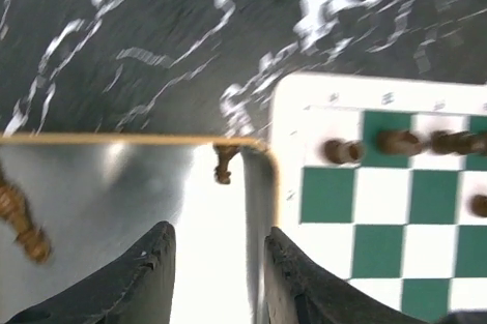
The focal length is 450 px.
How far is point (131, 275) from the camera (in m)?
0.098
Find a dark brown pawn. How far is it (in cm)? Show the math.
Pixel: (343, 152)
Endpoints: (323, 151), (364, 151)
Apparent size = 364 − 323 = 41 px
Physical size ≈ 2.6 cm
Depth = focal length × physical size / apparent size = 450 × 2.6 / 41 = 28.5 cm
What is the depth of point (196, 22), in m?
0.270
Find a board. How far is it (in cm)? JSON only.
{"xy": [376, 216], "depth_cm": 29.4}
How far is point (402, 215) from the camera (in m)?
0.296
